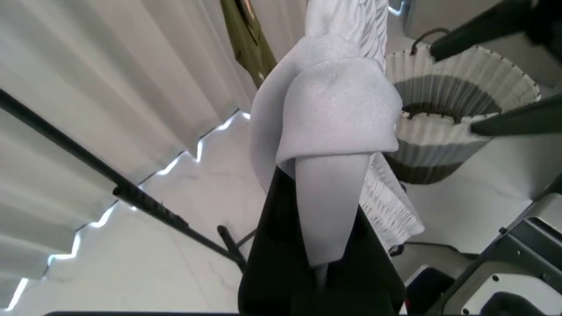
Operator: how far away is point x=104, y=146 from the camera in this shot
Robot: About 52.0 in
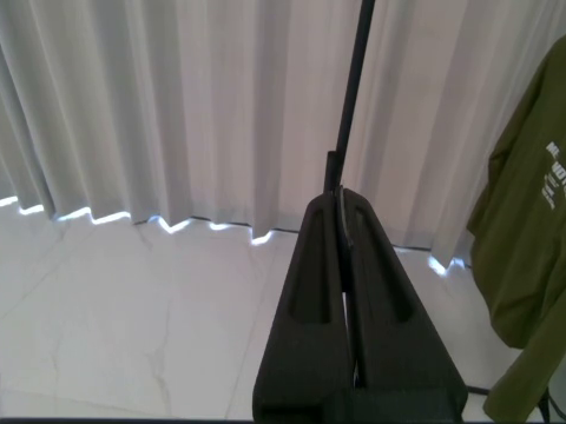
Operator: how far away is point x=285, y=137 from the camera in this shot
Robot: About 60.8 in
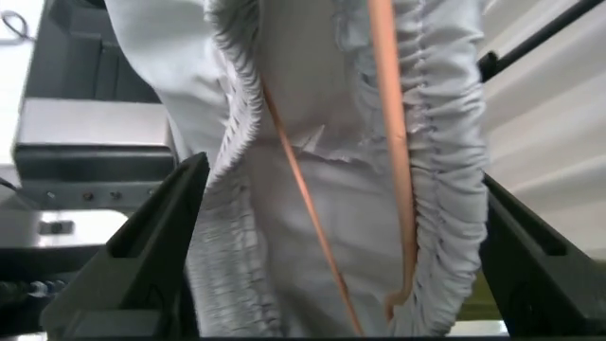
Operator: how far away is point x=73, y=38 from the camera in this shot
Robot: About 13.6 in
